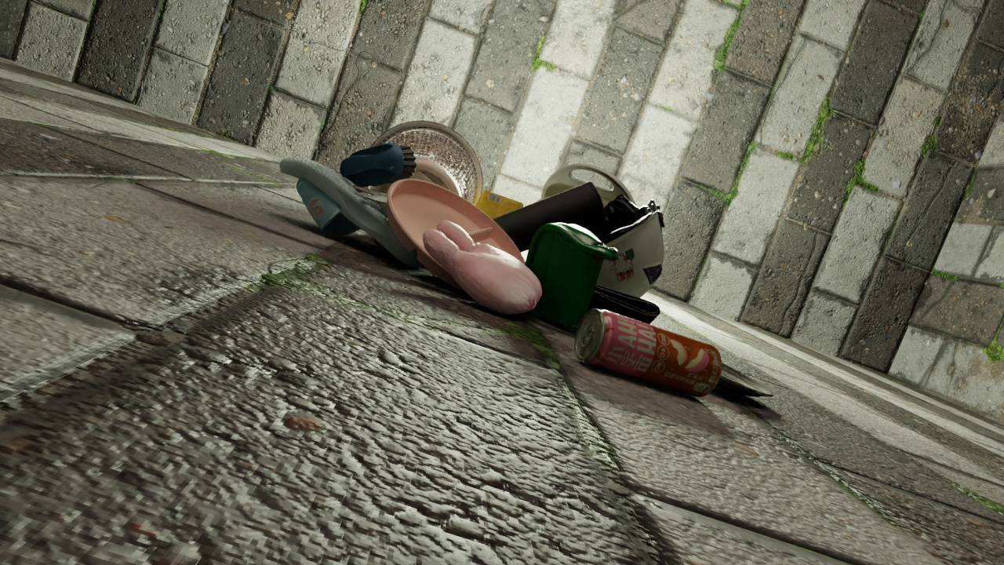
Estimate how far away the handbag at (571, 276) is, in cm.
92.7
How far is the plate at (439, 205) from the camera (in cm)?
98.7
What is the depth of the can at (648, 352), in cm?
73.9
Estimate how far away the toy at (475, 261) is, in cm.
87.7
